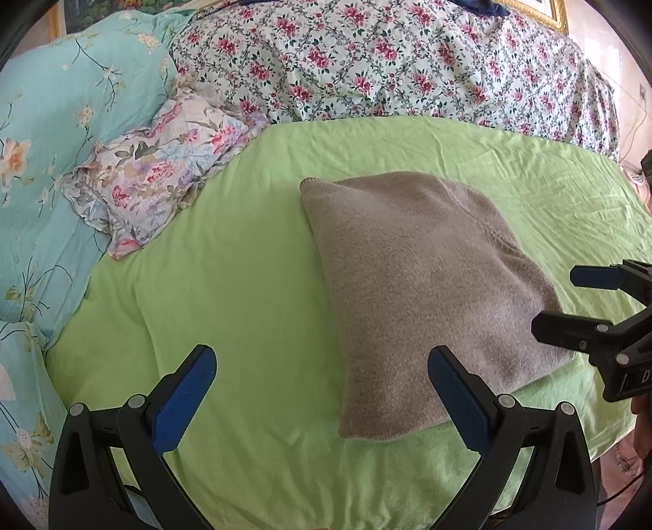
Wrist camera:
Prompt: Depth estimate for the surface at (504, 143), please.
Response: 17.8 inches

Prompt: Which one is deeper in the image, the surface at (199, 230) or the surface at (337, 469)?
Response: the surface at (199, 230)

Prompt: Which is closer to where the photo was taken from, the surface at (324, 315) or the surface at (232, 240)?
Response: the surface at (324, 315)

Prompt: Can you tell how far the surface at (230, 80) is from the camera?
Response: 18.6 inches

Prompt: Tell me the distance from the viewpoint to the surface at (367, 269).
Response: 8.1 inches

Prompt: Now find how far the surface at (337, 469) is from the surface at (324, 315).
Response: 5.9 inches

